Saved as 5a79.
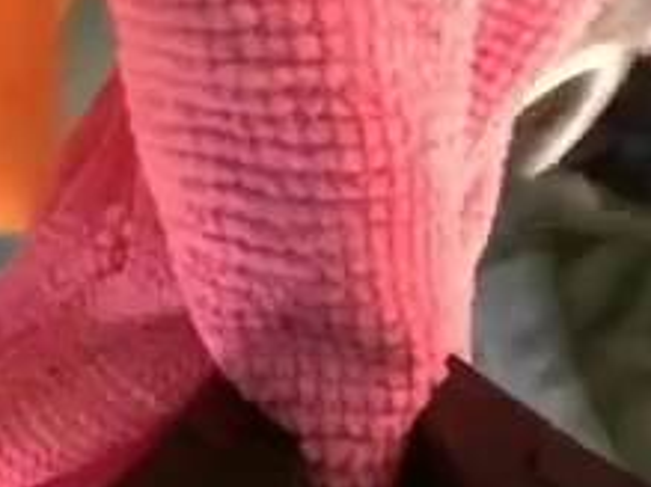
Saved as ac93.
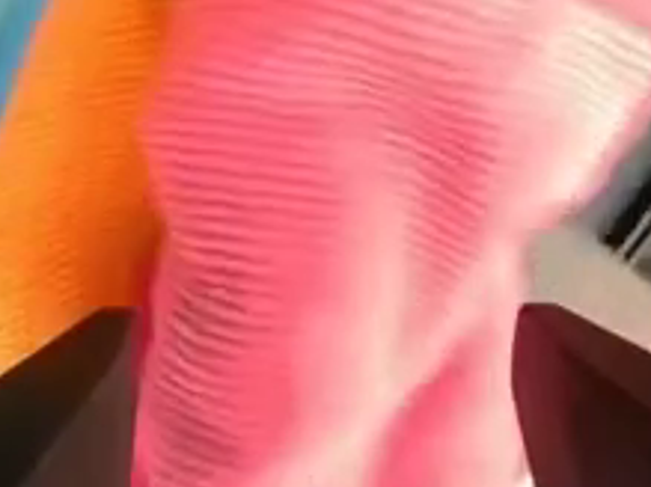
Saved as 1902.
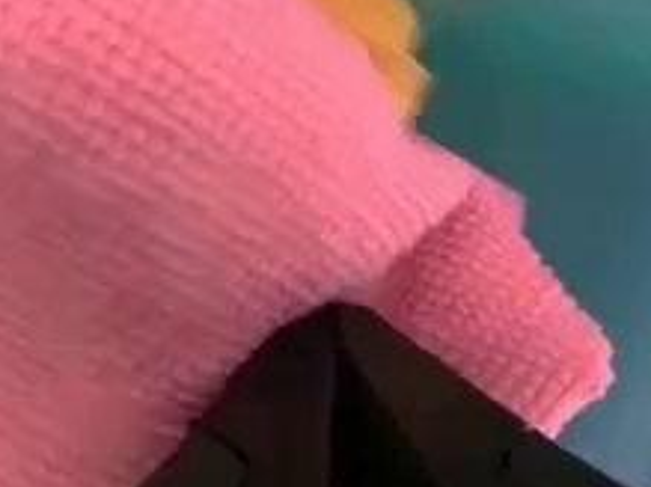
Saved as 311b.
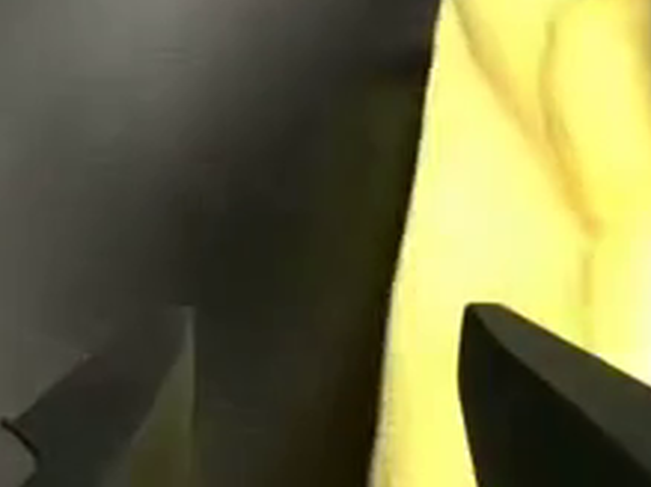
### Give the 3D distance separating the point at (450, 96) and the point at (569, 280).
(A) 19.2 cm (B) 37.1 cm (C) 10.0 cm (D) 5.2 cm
D

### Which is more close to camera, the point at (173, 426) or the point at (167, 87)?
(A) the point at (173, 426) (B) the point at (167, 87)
A

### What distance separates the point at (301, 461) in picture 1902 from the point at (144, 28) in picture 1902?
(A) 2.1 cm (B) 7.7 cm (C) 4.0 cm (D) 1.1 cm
C

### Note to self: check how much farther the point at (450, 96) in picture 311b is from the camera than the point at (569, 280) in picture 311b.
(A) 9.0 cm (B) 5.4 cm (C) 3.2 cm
C

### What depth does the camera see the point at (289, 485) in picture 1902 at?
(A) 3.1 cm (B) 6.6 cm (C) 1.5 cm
B

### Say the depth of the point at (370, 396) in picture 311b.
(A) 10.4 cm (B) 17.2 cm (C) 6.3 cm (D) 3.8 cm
B

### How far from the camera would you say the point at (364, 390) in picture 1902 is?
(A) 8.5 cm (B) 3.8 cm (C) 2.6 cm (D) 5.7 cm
A

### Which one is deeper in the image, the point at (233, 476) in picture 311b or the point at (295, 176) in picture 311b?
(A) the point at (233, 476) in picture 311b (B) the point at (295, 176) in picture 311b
B

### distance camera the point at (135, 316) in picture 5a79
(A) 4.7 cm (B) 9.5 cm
B

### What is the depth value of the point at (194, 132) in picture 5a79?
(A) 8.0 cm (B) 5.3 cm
A

